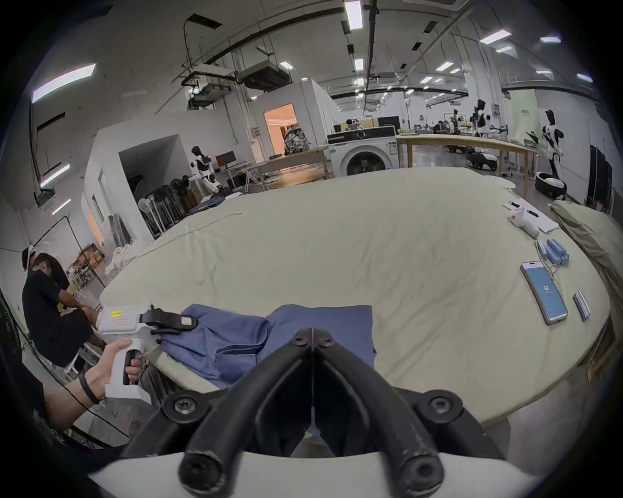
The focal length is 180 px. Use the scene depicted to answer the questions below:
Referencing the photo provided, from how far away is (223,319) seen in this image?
1.026 ft

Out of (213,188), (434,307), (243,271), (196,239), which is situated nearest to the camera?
(434,307)

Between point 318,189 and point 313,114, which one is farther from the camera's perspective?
point 313,114

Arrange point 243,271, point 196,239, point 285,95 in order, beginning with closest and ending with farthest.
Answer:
point 243,271, point 196,239, point 285,95

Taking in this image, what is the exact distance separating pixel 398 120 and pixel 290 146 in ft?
23.497

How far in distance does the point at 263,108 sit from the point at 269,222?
6905mm

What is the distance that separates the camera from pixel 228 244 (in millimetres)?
608

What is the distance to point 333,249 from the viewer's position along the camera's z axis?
1.462ft

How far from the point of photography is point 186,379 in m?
0.226

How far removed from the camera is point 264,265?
0.455m

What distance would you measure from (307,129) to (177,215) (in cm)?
500.0

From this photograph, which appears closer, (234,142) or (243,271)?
(243,271)

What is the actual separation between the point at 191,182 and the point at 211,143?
1.605 meters

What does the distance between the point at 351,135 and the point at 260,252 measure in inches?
52.88

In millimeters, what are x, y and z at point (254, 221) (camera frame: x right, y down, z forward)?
(-235, -114, 731)

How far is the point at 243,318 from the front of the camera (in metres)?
0.302

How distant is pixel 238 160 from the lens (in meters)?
5.717

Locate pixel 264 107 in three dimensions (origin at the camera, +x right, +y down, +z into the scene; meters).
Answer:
(-1.670, -5.073, 5.206)

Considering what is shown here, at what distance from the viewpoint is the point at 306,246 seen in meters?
0.485

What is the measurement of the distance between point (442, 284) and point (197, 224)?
1108 mm

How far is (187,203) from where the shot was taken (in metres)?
4.213

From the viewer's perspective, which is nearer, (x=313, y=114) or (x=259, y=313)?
(x=259, y=313)

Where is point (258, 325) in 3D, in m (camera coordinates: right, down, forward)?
(-0.089, 0.127, 0.283)
